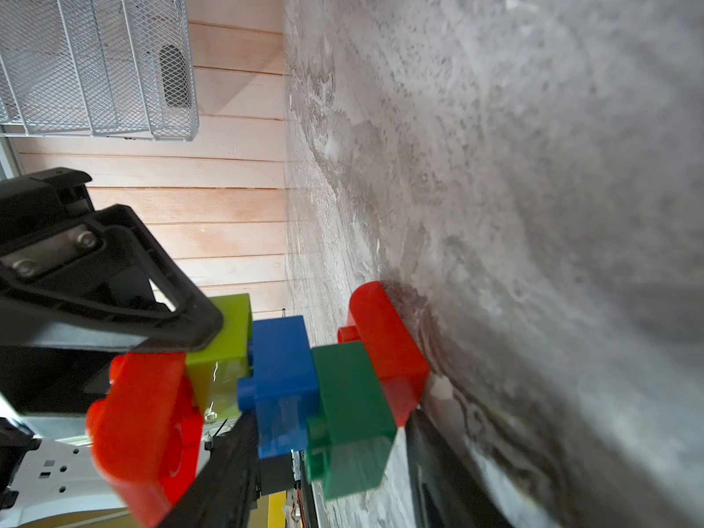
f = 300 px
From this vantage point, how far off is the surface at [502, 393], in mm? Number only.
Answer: 71
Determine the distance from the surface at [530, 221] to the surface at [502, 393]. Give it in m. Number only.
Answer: 0.037
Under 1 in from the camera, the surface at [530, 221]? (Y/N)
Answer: N
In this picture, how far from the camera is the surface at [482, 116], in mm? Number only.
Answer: 70
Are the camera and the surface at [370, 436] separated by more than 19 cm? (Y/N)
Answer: N
